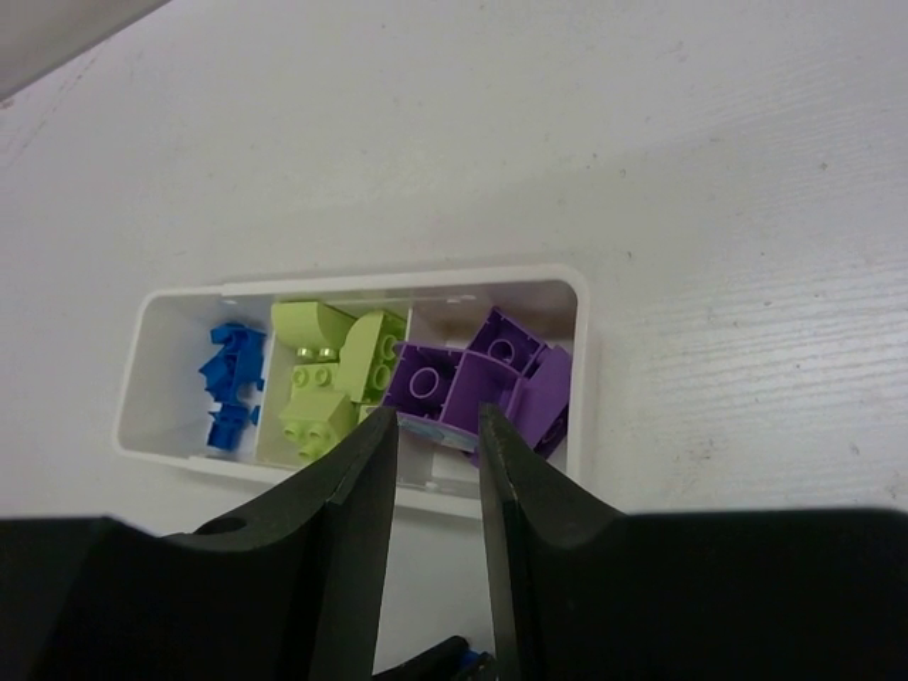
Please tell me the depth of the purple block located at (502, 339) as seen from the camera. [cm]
25.1 cm.
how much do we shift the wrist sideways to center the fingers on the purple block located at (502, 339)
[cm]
2.6 cm to the right.
